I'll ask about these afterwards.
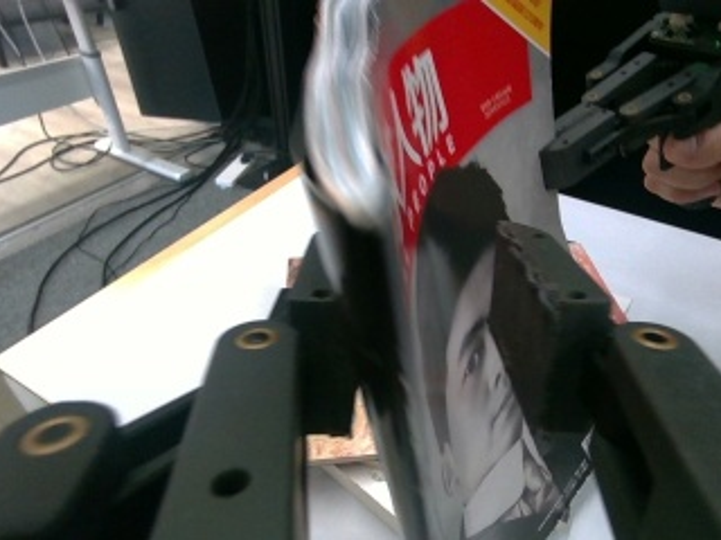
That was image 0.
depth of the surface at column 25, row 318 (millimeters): 1344
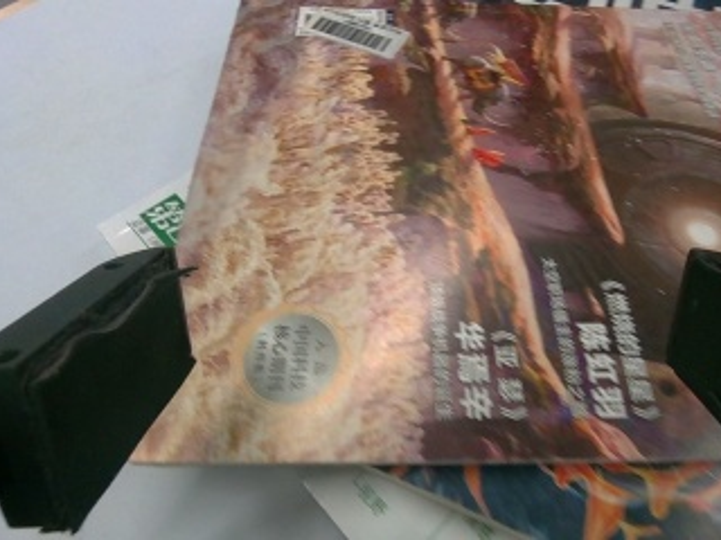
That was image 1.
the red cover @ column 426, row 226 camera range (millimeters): 147
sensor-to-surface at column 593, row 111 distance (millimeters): 173
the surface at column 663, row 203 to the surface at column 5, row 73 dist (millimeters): 280
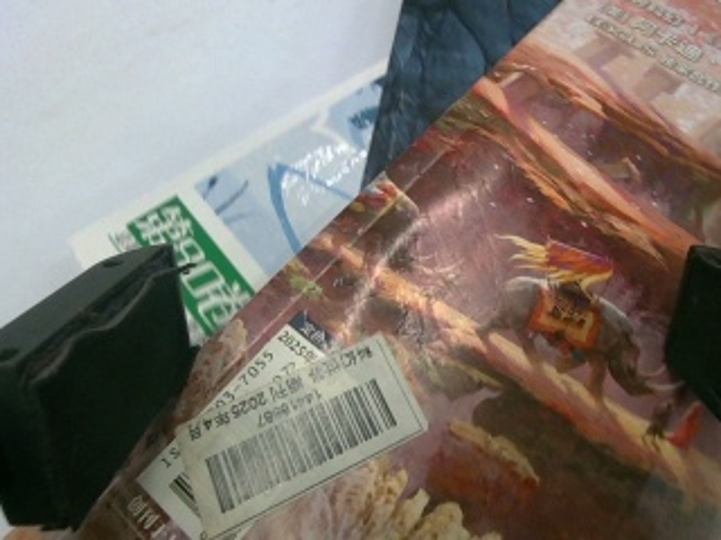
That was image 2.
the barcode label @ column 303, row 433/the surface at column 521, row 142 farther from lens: surface at column 521, row 142
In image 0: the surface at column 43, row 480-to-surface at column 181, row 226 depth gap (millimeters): 1621
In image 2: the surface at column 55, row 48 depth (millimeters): 176
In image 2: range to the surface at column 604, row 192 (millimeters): 112
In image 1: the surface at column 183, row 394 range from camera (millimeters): 122
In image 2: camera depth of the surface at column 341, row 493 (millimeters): 79
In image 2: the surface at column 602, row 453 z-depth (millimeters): 77
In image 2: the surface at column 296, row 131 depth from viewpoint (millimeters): 135
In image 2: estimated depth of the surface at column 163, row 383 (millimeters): 83
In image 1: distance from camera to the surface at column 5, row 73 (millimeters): 233
